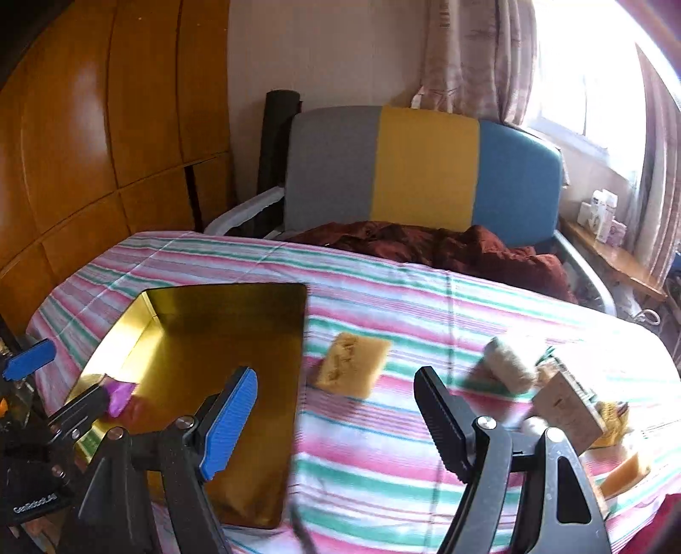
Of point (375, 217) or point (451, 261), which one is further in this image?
point (375, 217)

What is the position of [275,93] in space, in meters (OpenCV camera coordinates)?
(-0.277, -0.945, 0.919)

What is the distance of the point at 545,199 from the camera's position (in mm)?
698

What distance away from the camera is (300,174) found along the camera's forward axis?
0.984m

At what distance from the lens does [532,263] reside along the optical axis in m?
0.464

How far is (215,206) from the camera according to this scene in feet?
4.131

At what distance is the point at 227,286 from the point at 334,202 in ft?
2.469

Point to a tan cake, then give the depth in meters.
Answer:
(353, 366), 0.256 meters

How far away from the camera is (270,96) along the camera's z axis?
3.061ft

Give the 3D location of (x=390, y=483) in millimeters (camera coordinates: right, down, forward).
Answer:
(48, 161, 181)

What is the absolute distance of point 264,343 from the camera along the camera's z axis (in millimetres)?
321

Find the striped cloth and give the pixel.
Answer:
(383, 272)

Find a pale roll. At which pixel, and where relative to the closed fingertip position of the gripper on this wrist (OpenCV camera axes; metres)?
[510,364], offset (0.194, 0.037, 0.107)

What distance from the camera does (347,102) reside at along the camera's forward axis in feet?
3.221

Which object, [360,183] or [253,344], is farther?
[360,183]

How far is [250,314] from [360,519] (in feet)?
0.968

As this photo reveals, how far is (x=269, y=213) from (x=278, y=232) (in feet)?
0.318

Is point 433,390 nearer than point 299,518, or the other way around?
point 433,390

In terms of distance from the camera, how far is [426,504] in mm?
161

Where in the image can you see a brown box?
(570, 409)

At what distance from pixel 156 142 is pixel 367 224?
976 millimetres
